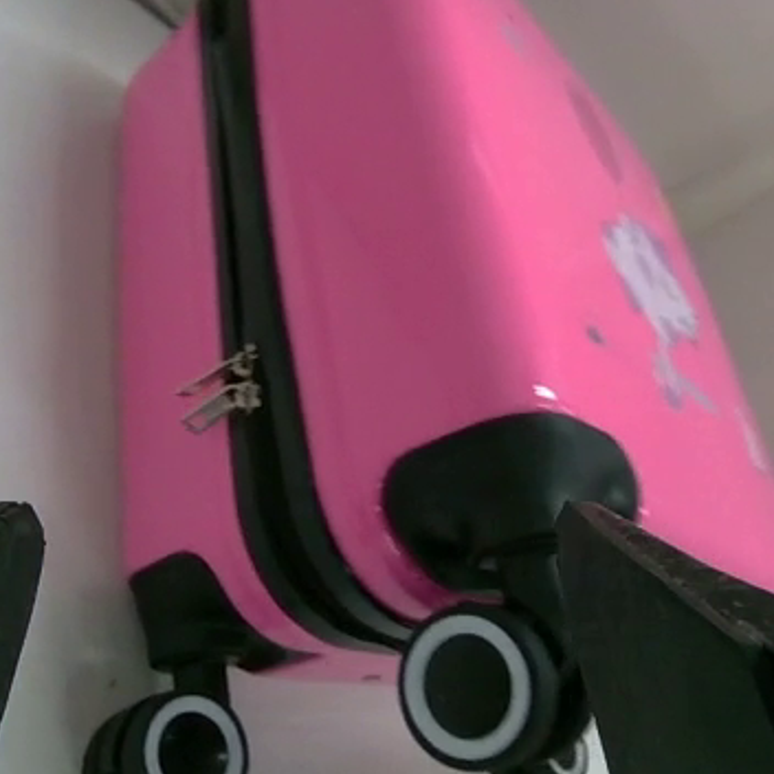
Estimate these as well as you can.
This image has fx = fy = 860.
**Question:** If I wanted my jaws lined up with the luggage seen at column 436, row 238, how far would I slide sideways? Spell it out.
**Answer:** five centimetres right

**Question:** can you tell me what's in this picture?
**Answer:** a shiny pink hard-shell suitcase with black trim, metal zipper pulls and black wheels with grey rings, seen up close between dark gripper fingers.

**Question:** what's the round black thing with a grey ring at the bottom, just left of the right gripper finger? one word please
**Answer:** wheel

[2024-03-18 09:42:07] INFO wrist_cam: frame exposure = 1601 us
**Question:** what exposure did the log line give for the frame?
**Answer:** the log gives an exposure of 1601 us.

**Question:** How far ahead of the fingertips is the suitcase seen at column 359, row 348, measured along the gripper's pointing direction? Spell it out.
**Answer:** sixteen centimetres

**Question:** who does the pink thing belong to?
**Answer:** can't tell from the photo

